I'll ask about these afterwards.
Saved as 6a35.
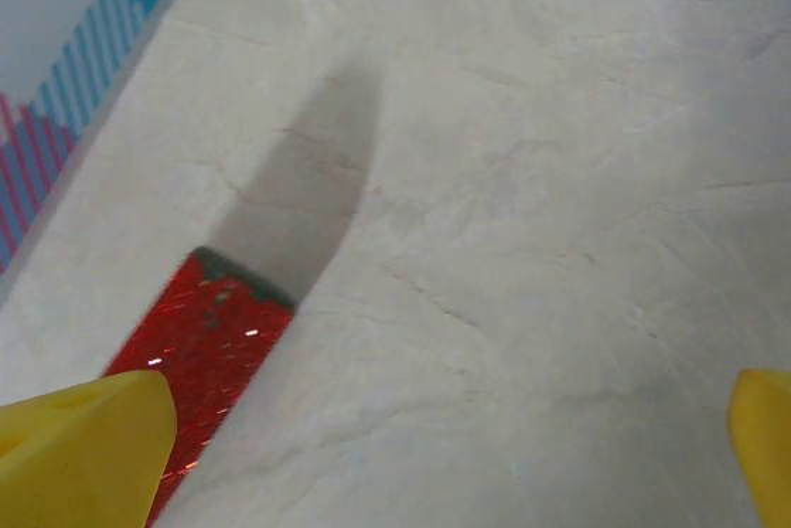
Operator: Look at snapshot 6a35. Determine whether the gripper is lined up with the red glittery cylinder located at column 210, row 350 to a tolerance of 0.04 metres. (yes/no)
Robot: no
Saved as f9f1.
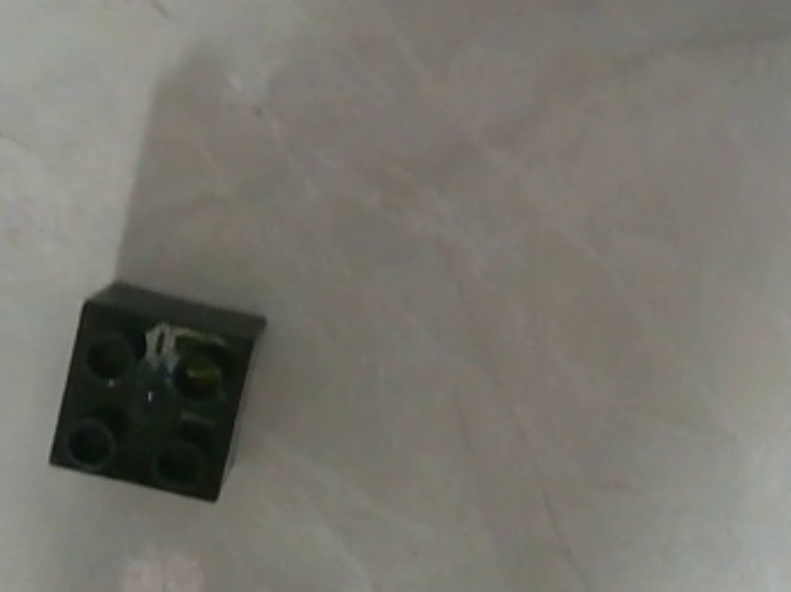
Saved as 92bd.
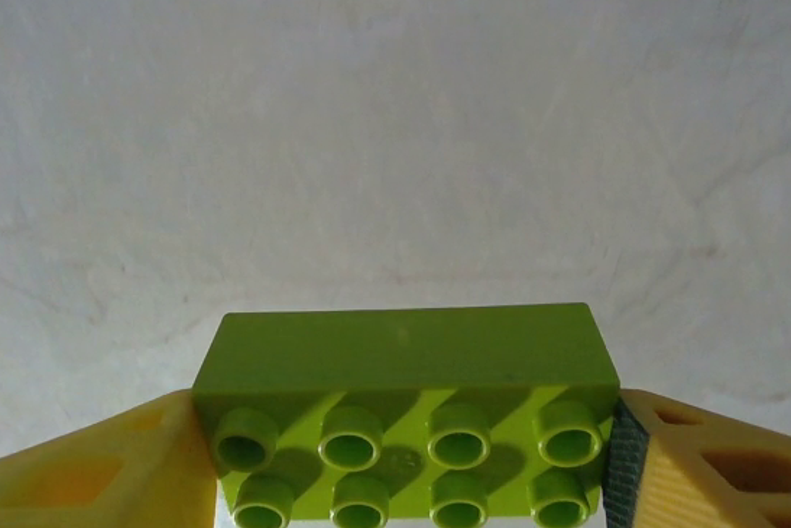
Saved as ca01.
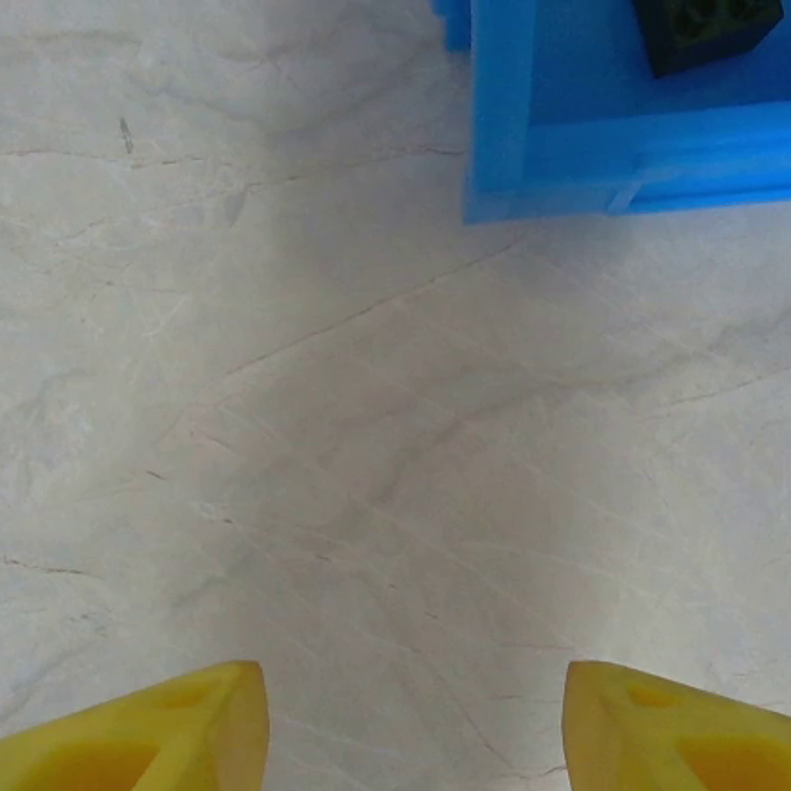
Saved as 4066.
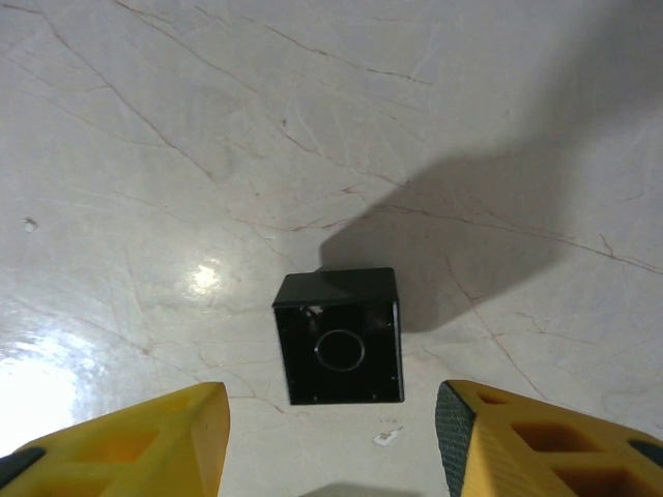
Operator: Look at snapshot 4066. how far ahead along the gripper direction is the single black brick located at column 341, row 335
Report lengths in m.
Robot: 0.017
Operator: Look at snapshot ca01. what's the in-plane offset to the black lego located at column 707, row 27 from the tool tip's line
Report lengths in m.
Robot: right by 0.085 / up by 0.089
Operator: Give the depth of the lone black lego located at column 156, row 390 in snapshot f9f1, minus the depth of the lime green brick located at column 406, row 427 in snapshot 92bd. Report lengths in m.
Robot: 0.080
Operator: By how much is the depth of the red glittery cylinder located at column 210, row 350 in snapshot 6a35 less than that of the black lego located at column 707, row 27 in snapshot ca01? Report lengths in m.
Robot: 0.036
